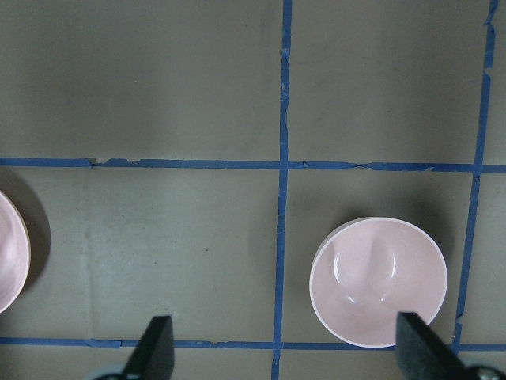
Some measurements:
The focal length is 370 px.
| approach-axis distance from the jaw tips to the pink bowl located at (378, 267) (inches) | 11.6 |
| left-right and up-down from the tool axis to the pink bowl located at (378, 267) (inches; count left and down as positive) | (-5.6, 2.6) |
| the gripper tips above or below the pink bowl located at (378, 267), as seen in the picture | below |
